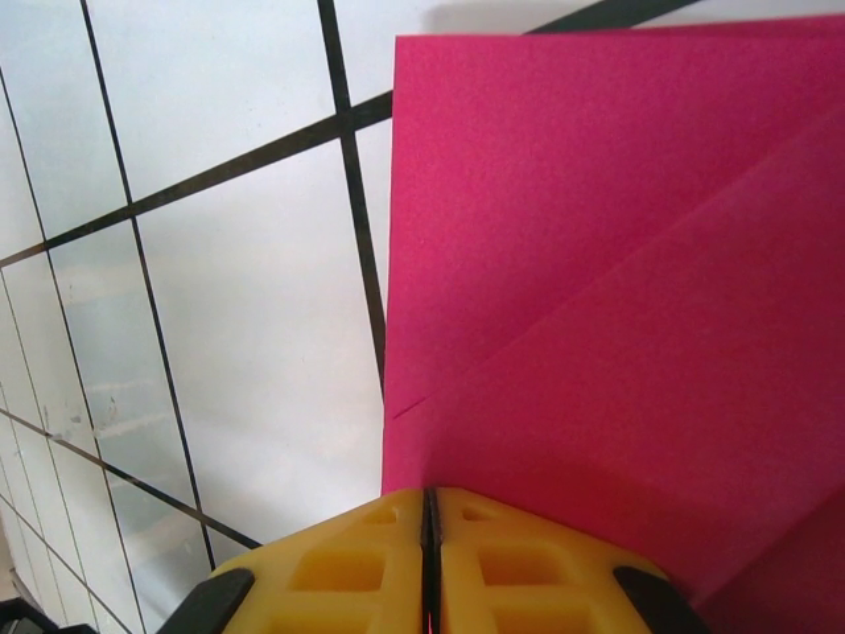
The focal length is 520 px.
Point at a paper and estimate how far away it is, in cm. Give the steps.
Location: (608, 291)
Edges: (613, 32), (613, 540)
Size in pixels = 540 - 32 = 508 px
True size: about 6.2 cm
Distance from the camera = focal length * true size / size in pixels = 520 * 6.2 / 508 = 6.3 cm
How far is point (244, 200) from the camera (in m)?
0.114
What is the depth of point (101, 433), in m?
0.228
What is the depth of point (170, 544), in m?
0.198
